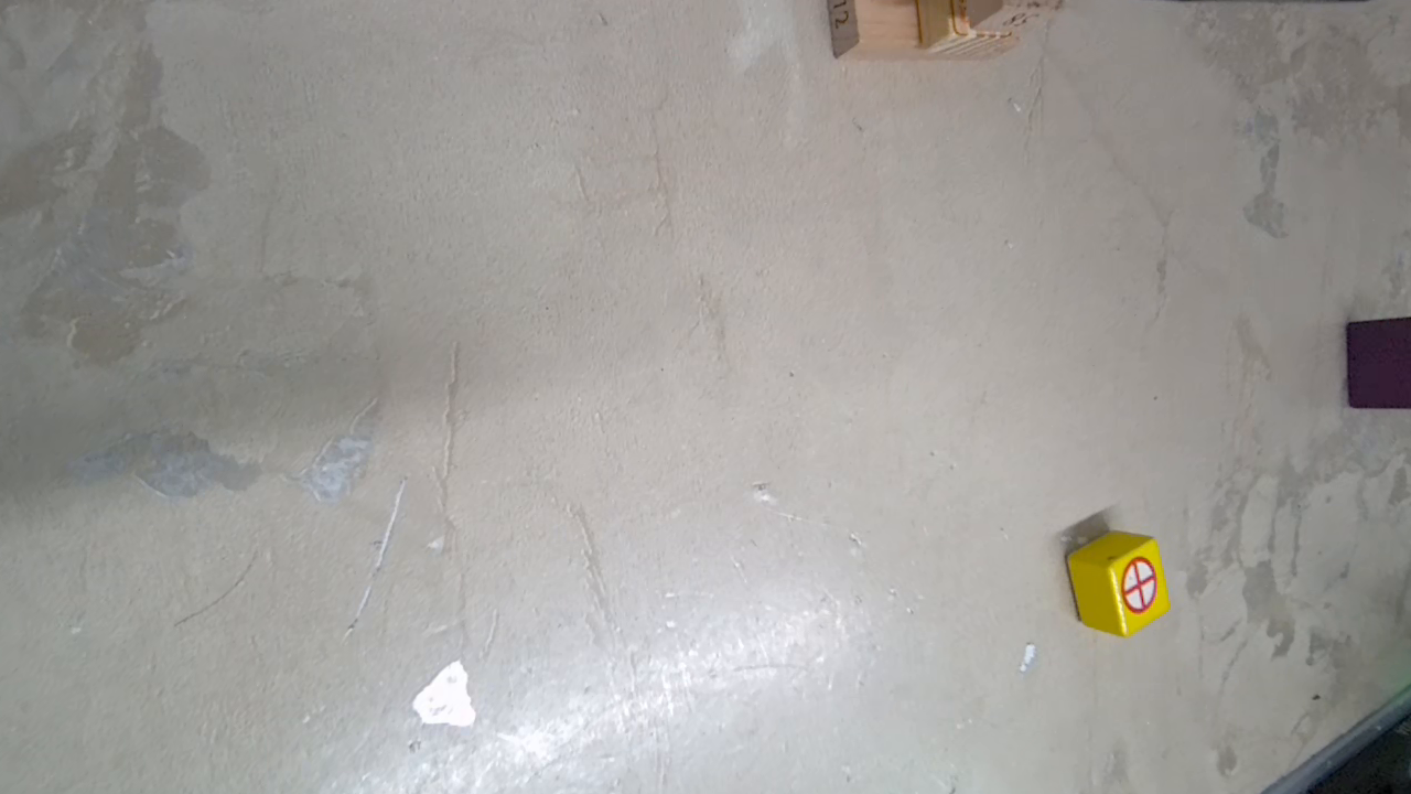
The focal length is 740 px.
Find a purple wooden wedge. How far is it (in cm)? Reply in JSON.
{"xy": [1396, 367], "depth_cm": 36.5}
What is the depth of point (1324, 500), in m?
0.373
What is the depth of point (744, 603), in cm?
25.1
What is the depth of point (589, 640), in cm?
23.1
